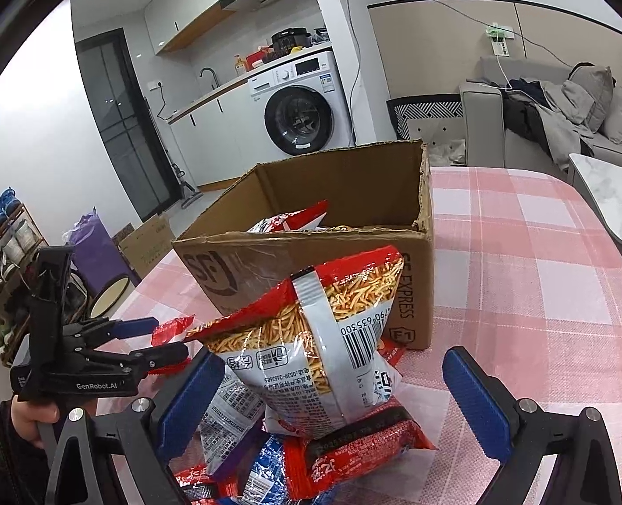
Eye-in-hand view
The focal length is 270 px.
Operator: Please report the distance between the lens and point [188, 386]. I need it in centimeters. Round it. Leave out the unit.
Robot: 8
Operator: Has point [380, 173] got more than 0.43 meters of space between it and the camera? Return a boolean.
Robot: False
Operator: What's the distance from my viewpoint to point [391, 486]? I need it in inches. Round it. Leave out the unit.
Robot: 4
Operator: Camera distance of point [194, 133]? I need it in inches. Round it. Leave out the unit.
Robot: 89
